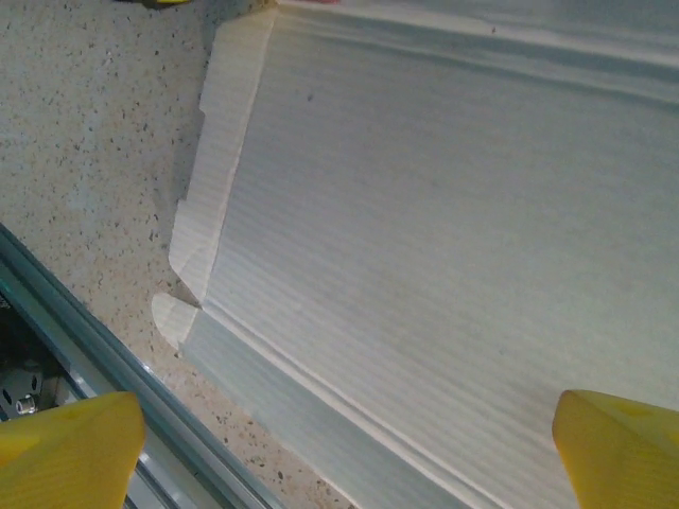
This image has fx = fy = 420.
Work out whether the spot at pixel (196, 21) or the sheet @ (456, 203) is the more distant one.
Answer: spot at pixel (196, 21)
Using depth, how far is the metal rail @ (74, 339) from the sheet @ (456, 203)? In millimetres, please. Digits only.
Answer: 256
From this vantage point, how far off is the spot at pixel (180, 476)? In millimetres, please. Digits only.
Answer: 211
The metal rail @ (74, 339) — depth? In millimetres, please. Digits only.
Answer: 262
Relative to the camera, is the spot at pixel (290, 330) farther off than the spot at pixel (120, 103)? Return a boolean.
Answer: false
What distance separates the spot at pixel (237, 176) from the camera? In millimetres, please. Digits only.
Answer: 173
How far is the spot at pixel (290, 330) to the spot at pixel (180, 476)? In millimetres, please. Digits only.
Answer: 115
